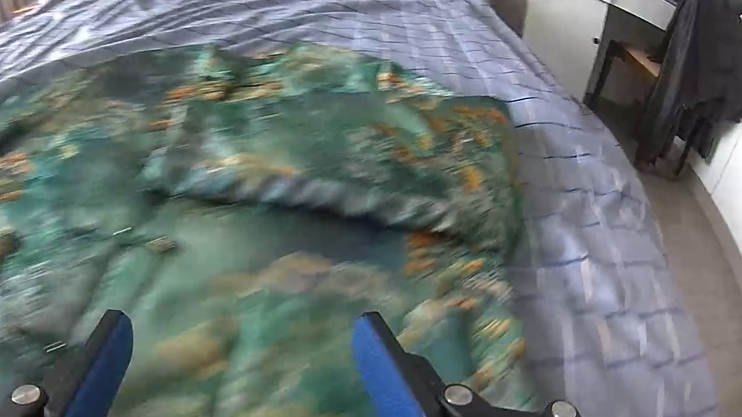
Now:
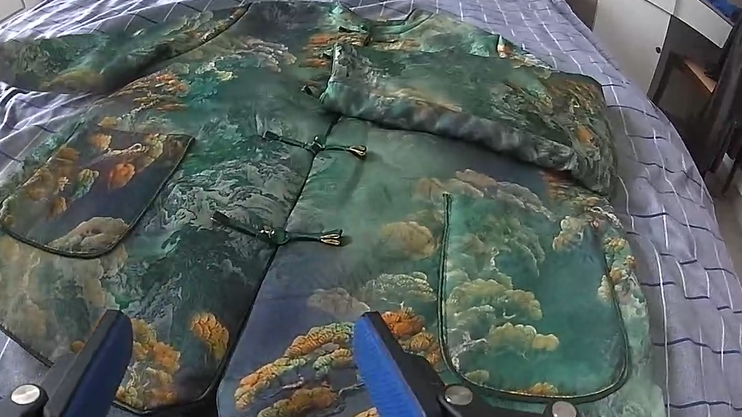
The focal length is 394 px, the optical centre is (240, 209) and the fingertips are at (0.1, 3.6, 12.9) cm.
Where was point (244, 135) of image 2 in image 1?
[61, 230]
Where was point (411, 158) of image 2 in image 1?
[224, 245]
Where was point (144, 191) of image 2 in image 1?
out of view
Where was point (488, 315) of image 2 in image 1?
out of view
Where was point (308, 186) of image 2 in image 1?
[99, 293]
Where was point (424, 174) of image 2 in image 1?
[232, 267]
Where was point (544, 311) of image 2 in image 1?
out of view
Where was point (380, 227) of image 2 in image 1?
[158, 343]
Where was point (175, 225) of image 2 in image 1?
out of view
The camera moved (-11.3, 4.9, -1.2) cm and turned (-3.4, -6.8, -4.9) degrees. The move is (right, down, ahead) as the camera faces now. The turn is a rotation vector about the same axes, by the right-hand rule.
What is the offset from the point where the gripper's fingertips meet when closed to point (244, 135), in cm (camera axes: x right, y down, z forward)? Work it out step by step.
In image 1: (61, 230)
Lens distortion: too large to triangulate
Estimated depth ≈ 32.1 cm
Right of the camera = (x - centre x) * depth / focal length = (244 - 240) * 32.1 / 394 = 0.3 cm
Down from the camera = (y - centre y) * depth / focal length = (135 - 209) * 32.1 / 394 = -6.0 cm
Offset = (right, down, depth) - fingertips = (0.3, -6.0, 32.1) - (0.1, 3.6, 12.9) = (0.2, -9.6, 19.2) cm
Between the fingers? no
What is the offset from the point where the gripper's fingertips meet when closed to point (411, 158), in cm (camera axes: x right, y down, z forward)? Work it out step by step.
In image 1: (224, 245)
Lens distortion: too large to triangulate
Estimated depth ≈ 27.8 cm
Right of the camera ≈ 13.0 cm
Down from the camera ≈ -3.8 cm
Offset = (right, down, depth) - fingertips = (13.0, -3.8, 27.8) - (0.1, 3.6, 12.9) = (12.9, -7.4, 14.9) cm
Between the fingers? no
